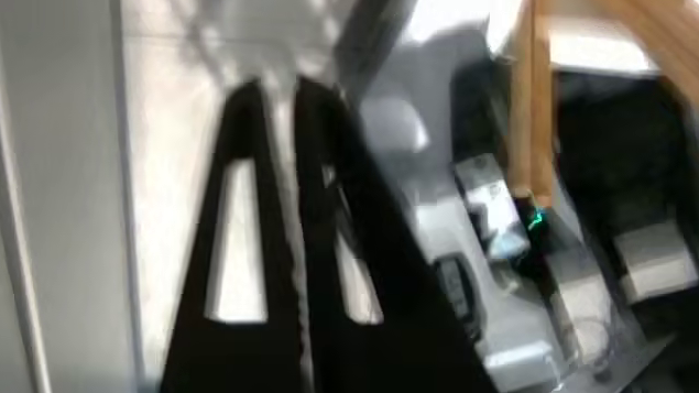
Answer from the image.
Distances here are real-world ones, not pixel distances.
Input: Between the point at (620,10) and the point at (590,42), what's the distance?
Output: 1.6 centimetres
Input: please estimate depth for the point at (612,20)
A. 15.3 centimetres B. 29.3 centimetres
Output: B
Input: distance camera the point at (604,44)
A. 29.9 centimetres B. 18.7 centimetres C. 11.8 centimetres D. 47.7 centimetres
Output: A
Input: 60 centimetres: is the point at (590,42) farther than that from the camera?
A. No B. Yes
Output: A
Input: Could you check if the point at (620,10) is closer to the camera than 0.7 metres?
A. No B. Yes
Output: B
